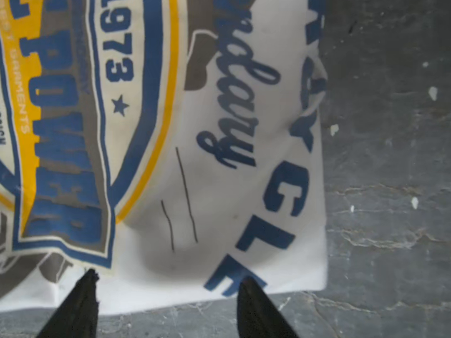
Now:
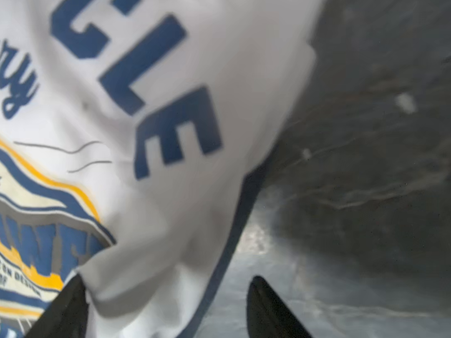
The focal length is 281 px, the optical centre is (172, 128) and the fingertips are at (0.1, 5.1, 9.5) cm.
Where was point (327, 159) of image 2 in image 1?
[362, 216]
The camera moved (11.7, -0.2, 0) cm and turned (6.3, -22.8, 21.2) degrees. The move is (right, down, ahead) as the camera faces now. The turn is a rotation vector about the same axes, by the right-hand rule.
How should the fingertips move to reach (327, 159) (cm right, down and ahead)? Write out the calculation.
Match in image 1: (362, 216)
Lens distortion: small
With the camera's turn undone = (362, 216) rotated by (-6.3, 22.8, -21.2) degrees = (662, 160)
Disparity in x = 662 - 327 = 335 px
Pixels from centre = 662 - 172 = 490 px
Depth = (focal length * move right - pixels from centre * move ahead) / disparity = (281 * 11.7 - 490 * 0) / 335 = (3287.7 - 0) / 335 = 3287.7 / 335 = 9.8 cm
Right of the camera = (x - centre x) * depth / focal length = (327 - 172) * 9.8 / 281 = 5.4 cm
Down from the camera = (y - centre y) * depth / focal length = (159 - 128) * 9.8 / 281 = 1.1 cm
From the fingertips = (right, down, depth) - fingertips = (5.4, 1.1, 9.8) - (0.1, 5.1, 9.5) = (5.3, -4.0, 0.3) cm
Between the fingers? no
